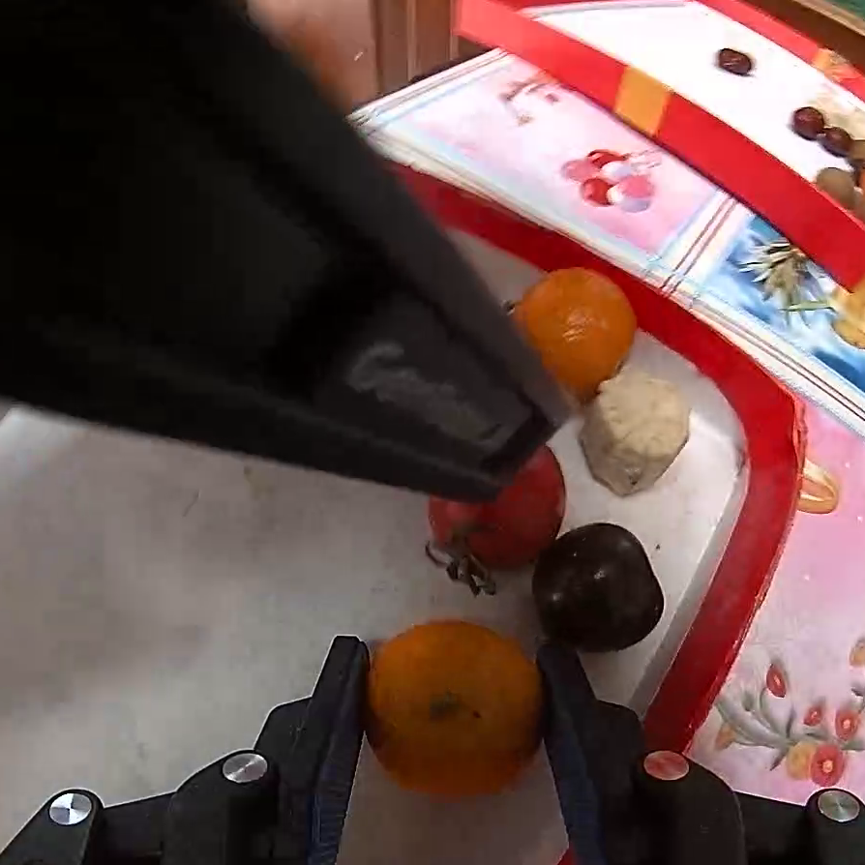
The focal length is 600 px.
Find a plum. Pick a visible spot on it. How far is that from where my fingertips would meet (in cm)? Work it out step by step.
Where the fingertips would meet: at (450, 665), depth: about 12.9 cm
Plum: at (597, 585), depth: about 11.9 cm
Forward = object depth - fingertip depth = 11.9 - 12.9 = -1.0 cm
Right of the fingertips: about 3.0 cm
Down from the fingertips: about -1.9 cm
Distance = sqrt(forward^2 + right^2 + down^2) = sqrt((-1.0)^2 + 3.0^2 + (-1.9)^2) = 3.7 cm
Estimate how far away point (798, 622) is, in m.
0.14
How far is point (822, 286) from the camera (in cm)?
19.9
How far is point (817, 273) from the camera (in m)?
0.20
